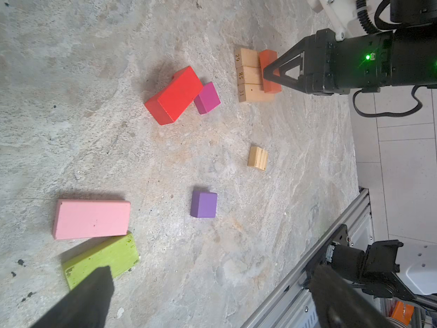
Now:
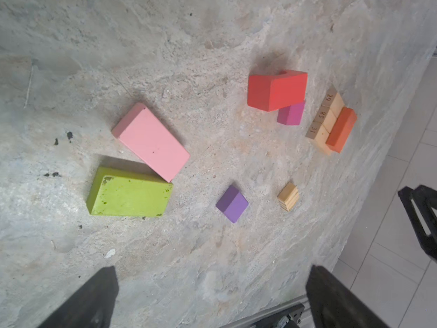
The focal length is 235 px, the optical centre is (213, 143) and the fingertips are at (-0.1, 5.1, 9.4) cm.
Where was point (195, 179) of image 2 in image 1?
[155, 211]
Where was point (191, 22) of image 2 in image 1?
[59, 111]
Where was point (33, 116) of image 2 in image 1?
out of view
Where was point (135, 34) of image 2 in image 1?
[18, 157]
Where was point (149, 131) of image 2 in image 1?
[79, 213]
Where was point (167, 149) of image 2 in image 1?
[105, 214]
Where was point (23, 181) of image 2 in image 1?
[8, 317]
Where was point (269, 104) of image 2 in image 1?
[169, 116]
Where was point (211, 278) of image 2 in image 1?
[230, 266]
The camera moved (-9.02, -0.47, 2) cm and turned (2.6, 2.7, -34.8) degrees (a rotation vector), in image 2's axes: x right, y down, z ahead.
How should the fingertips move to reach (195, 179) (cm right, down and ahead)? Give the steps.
Same point in image 1: (155, 211)
Lens distortion: small
Corrected for the turn = (155, 211) rotated by (-2.6, -2.7, 34.8) degrees = (111, 173)
Parallax in x = 111 - 195 = -84 px
Pixels from centre = 111 - 213 = -102 px
Depth = (focal length × move right - pixels from centre × move ahead) / parallax = (235 × (-9.02) - (-102) × 2) / (-84) = (-2119.7 - (-204)) / (-84) = -1915.7 / (-84) = 22.8 cm
Right of the camera ≈ -1.7 cm
Down from the camera ≈ 3.2 cm
Offset = (right, down, depth) - fingertips = (-1.7, 3.2, 22.8) - (-0.1, 5.1, 9.4) = (-1.6, -1.9, 13.4) cm
If I closed now, would that point be between the fingertips? no
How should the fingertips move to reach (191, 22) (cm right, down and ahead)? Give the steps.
Same point in image 1: (59, 111)
Lens distortion: small
Corrected for the turn = (59, 111) rotated by (-2.6, -2.7, 34.8) degrees = (90, 34)
Parallax in x = 90 - 191 = -101 px
Pixels from centre = 90 - 213 = -123 px
Depth = (focal length × move right - pixels from centre × move ahead) / parallax = (235 × (-9.02) - (-123) × 2) / (-101) = (-2119.7 - (-246)) / (-101) = -1873.7 / (-101) = 18.6 cm
Right of the camera ≈ -1.7 cm
Down from the camera ≈ -8.9 cm
Offset = (right, down, depth) - fingertips = (-1.7, -8.9, 18.6) - (-0.1, 5.1, 9.4) = (-1.6, -14.0, 9.2) cm
If I closed now, would that point be between the fingertips? no
